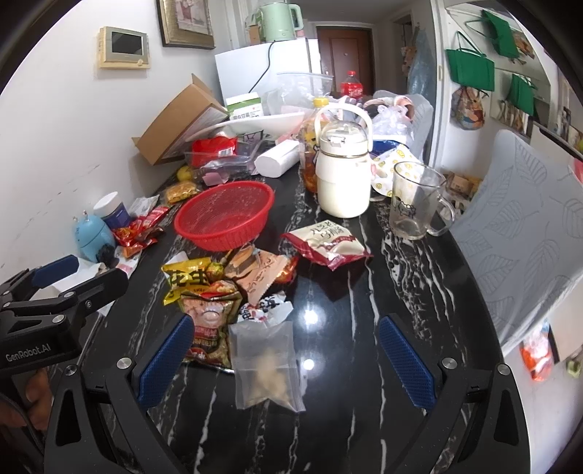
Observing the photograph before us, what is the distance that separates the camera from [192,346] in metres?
0.208

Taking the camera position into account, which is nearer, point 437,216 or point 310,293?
point 310,293

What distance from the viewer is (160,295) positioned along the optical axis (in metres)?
0.312

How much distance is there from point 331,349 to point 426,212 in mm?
237

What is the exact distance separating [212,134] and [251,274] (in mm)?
553

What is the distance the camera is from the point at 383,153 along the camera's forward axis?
0.487 m

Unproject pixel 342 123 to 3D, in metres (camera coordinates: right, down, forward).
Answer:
(0.091, -0.205, 0.316)

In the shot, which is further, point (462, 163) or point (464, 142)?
point (462, 163)

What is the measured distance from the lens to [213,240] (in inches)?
12.23

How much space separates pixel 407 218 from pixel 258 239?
0.808ft

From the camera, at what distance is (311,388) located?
0.200m

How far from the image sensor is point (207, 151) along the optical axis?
1.861 ft

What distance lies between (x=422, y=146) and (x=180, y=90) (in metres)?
0.934

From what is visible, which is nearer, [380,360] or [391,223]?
[380,360]

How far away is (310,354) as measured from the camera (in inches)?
9.00

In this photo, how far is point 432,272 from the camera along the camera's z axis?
28.3 cm

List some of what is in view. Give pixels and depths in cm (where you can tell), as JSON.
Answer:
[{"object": "tan packet", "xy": [257, 272], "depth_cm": 26.3}, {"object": "empty red mesh basket", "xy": [224, 215]}, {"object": "clear zip bag", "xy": [266, 368]}, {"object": "red-white packet", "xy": [328, 244], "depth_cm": 29.5}, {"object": "brown-red bag", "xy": [210, 321], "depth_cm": 21.6}, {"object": "yellow bag", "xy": [186, 279], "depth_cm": 27.5}]

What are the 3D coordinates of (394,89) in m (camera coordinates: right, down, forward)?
(1.497, -2.226, 2.280)
